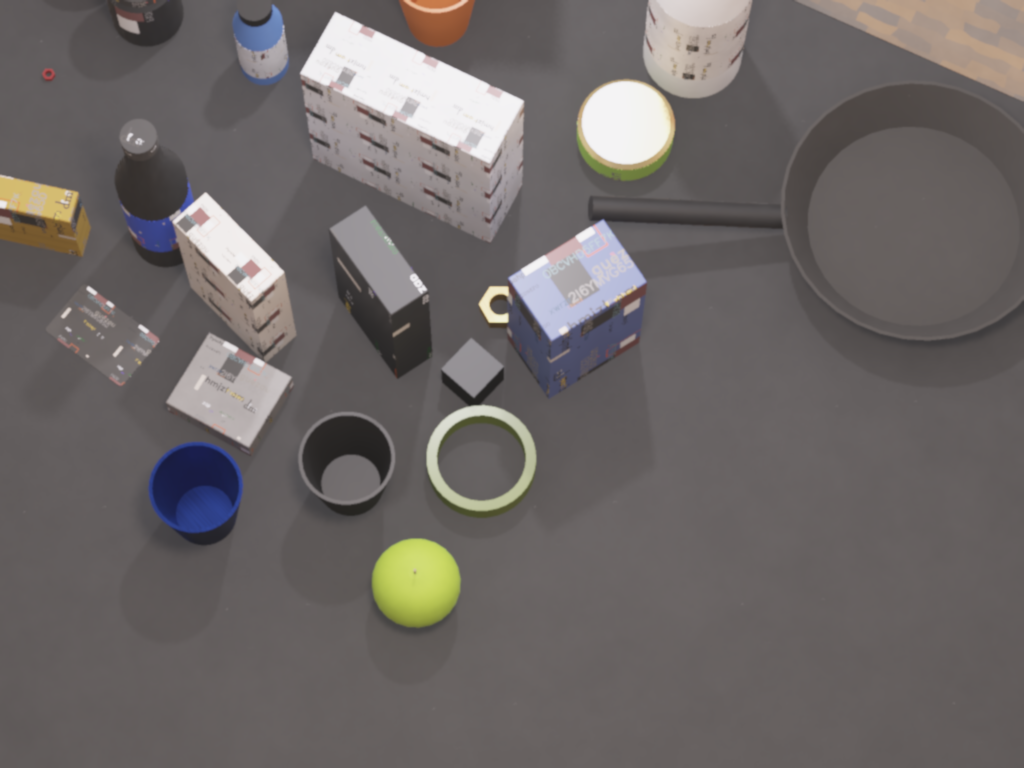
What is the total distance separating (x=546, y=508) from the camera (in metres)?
2.709

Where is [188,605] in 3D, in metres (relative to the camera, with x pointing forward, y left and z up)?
(2.683, 0.273, -0.187)

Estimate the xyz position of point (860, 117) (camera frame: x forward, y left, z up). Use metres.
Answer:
(2.793, -0.306, 0.234)

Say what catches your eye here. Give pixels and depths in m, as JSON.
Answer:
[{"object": "bottle", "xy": [260, 41], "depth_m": 2.739}, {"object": "nut", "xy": [486, 304], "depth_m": 2.747}]

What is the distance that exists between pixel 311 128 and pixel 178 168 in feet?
0.480

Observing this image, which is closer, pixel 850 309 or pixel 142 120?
pixel 142 120

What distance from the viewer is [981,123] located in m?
2.789

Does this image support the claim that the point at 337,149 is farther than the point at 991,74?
No

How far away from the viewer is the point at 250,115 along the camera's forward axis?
281.7 centimetres

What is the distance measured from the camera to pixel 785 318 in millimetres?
2762

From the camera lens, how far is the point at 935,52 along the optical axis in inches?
138.52

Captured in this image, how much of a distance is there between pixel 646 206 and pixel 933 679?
469mm

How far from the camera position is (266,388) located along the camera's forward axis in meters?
2.712

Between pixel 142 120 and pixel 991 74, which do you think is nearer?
pixel 142 120

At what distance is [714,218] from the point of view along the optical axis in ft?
8.967

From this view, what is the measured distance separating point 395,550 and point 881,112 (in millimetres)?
588

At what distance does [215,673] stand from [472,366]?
0.338m

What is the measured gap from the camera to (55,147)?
110.53 inches
